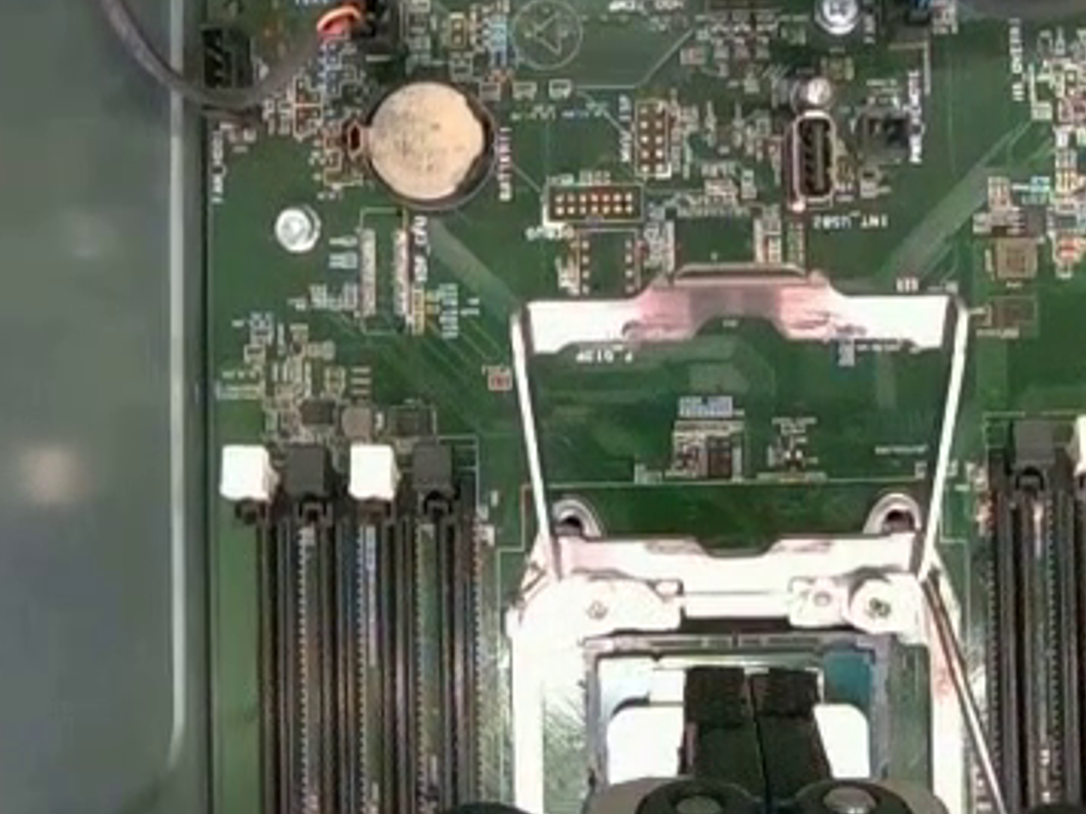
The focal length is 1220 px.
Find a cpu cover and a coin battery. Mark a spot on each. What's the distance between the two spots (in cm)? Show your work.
Cpu cover: pixel (663, 315), depth ~ 20.2 cm
Coin battery: pixel (431, 144), depth ~ 20.4 cm
Difference in the image plane ~ 4.8 cm
Depth difference = 20.4 - 20.2 = 0.2 cm
Straight-line distance = sqrt(difference in the image plane**2 + depth difference**2) = sqrt(4.8**2 + 0.2**2) = 4.8 cm
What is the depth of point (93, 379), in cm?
17.6
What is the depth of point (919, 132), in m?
0.21
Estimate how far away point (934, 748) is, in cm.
20.2
